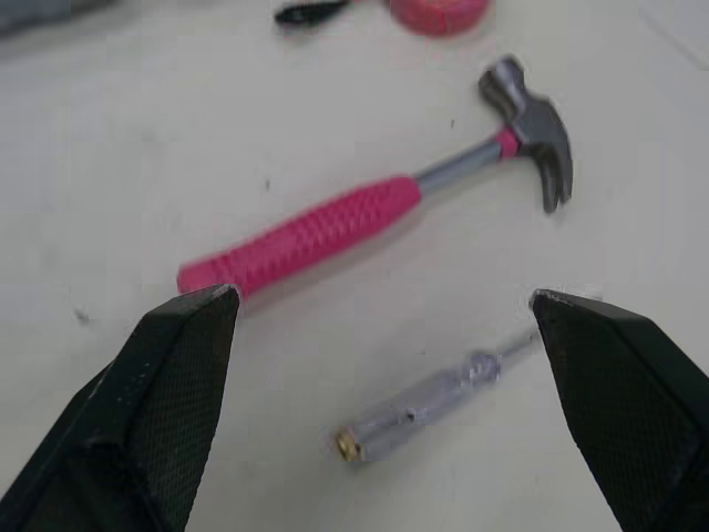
Q1. Quick one: pixel (637,490) or pixel (465,50), which is farther out from the camera?
A1. Pixel (465,50)

Q2. How much distance separates the camera from pixel (306,229)?
A2. 16.8 centimetres

Q3. What's the camera's distance to pixel (206,218)?
A3. 17.2 centimetres

Q4. distance pixel (205,354) and pixel (465,50)
A4. 20.3 centimetres

Q5. Depth to pixel (499,135), please.
A5. 20.1 centimetres

Q6. How far is pixel (206,218) to pixel (499,135)?
A6. 13.7 centimetres

Q7. Quick one: depth of pixel (205,354)?
A7. 7.9 centimetres

